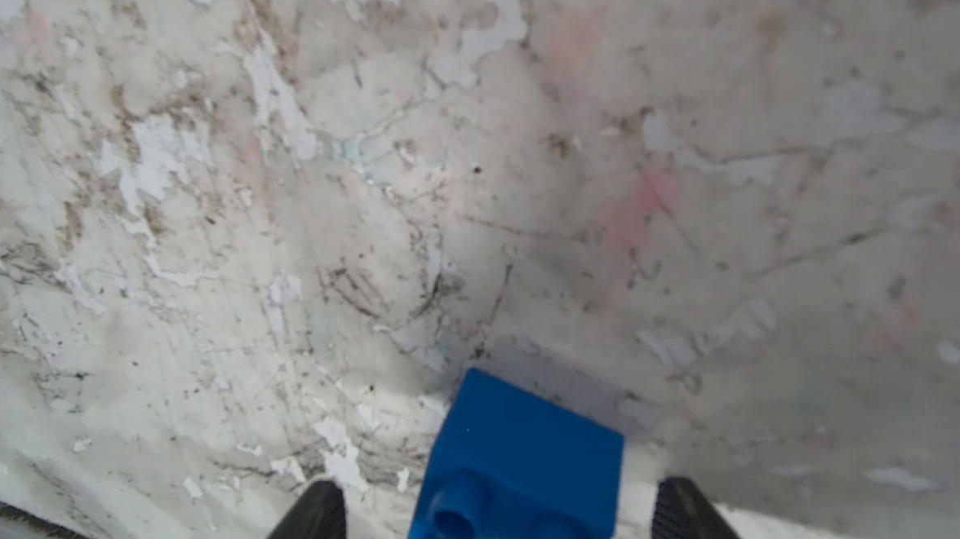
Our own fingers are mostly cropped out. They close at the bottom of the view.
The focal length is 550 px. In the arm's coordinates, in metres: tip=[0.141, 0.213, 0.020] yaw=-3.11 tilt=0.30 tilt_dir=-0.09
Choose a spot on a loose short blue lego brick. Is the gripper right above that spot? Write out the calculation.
Loose short blue lego brick: pixel (515, 501)
Where the gripper would land: (487, 517)
Gap right in the image ≈ 0.005 m
Gap up in the image ≈ 0.009 m
Image right, in the arm's axes = (cos(yaw), sin(yaw)) = (cos(-3.11), sin(-3.11)) = (-1.000, -0.032)
Image up, in the arm's axes = (-sin(yaw), cos(yaw)) = (0.032, -1.000)
Move = gap right × image right + gap up × image up = 0.005 × (-1.000, -0.032) + 0.009 × (0.032, -1.000) = (-0.005, -0.009) m
Goal = tip + move = (0.141, 0.213) + (-0.005, -0.009) = (0.136, 0.204) m
Distance to move = √((-0.005)² + (-0.009)²) = 0.010 m
Lined up (within 0.02 m)? 0.010 < 0.02, so yes
